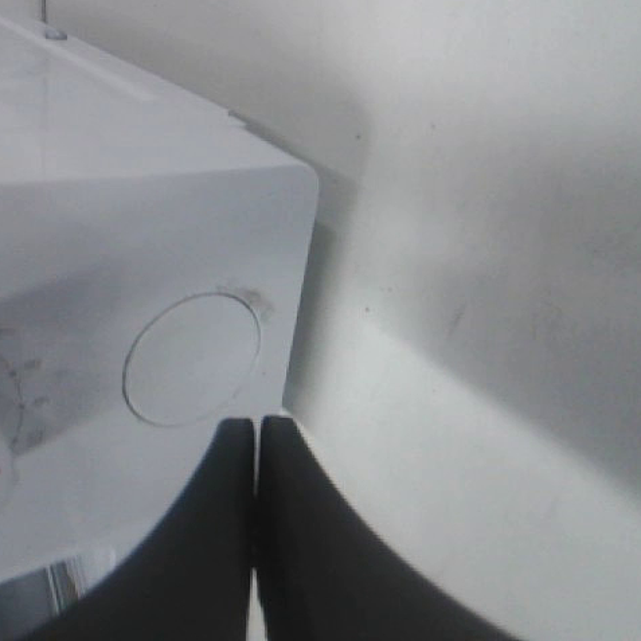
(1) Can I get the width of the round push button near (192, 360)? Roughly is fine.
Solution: 4 centimetres
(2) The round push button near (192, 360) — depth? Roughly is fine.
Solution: 15 centimetres
